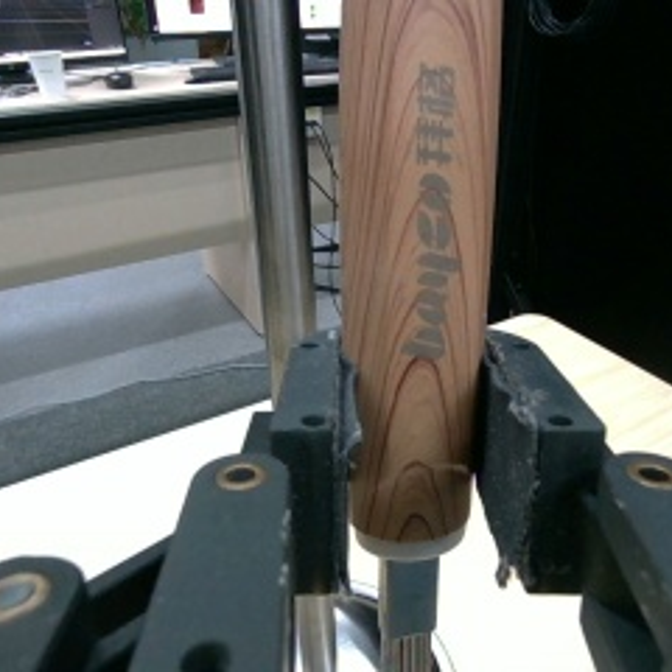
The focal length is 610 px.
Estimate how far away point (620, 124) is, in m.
1.181
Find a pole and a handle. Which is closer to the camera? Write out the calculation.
Pole: pixel (273, 180), depth ≈ 17.9 cm
Handle: pixel (418, 253), depth ≈ 8.9 cm
Depths: 8.9 < 17.9
Closer: handle
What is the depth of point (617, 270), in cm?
129.1
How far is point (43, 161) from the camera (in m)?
1.305
